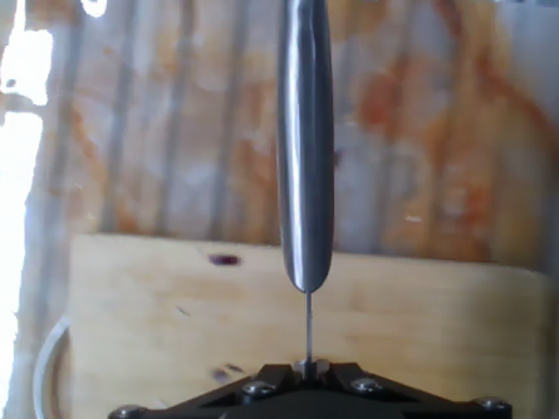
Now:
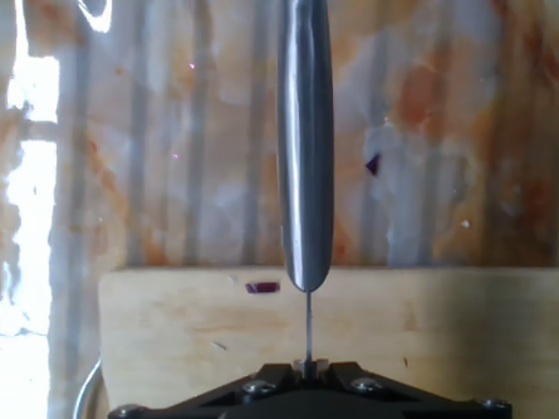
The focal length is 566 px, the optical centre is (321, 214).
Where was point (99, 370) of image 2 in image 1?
[68, 329]
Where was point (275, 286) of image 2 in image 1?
[237, 260]
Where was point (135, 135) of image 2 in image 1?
[117, 111]
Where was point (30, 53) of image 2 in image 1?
[27, 25]
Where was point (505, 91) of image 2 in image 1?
[457, 103]
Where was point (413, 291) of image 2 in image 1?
[366, 276]
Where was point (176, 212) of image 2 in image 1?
[150, 185]
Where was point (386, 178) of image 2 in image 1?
[346, 172]
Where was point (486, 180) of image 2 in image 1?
[434, 181]
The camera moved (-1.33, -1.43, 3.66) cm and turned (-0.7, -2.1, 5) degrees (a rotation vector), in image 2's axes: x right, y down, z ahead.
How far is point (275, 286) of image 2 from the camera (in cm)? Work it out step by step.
Match in image 1: (237, 260)
Lens distortion: small
Corrected for the turn = (237, 260) rotated by (0.7, 2.1, -5) degrees = (262, 259)
Parallax in y = 259 - 286 = -27 px
Pixels from centre = 259 - 214 = 45 px
Depth = (focal length * move down - pixels from centre * move ahead) / parallax = (566 * (-1.43) - 45 * 3.66) / (-27) = (-809.38 - 164.7) / (-27) = -974.08 / (-27) = 36.1 cm
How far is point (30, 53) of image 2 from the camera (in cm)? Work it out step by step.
Match in image 1: (27, 25)
Lens distortion: small
Corrected for the turn = (27, 25) rotated by (0.7, 2.1, -5) degrees = (36, 46)
Parallax in y = 46 - 53 = -7 px, too small to triangulate
Estimated depth ≈ 38.5 cm
